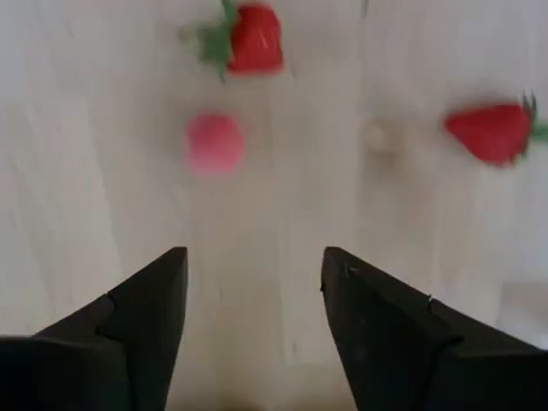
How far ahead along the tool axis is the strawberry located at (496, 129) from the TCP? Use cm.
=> 8.8 centimetres
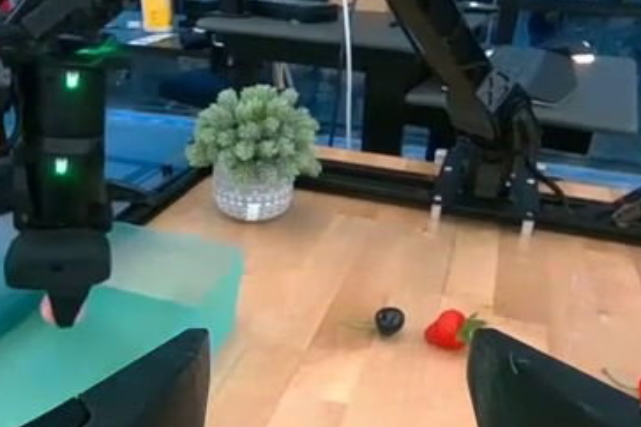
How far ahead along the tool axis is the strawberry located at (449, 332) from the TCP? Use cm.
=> 32.3 centimetres
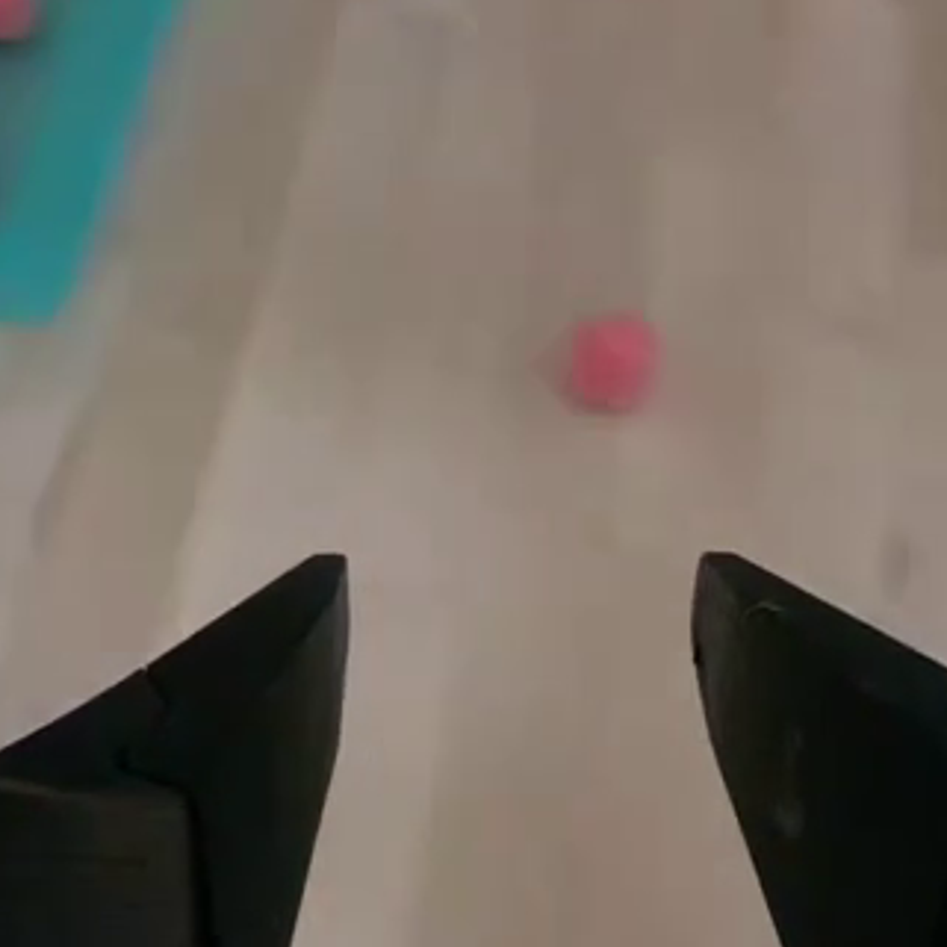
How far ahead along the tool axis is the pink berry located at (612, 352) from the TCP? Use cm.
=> 21.8 centimetres
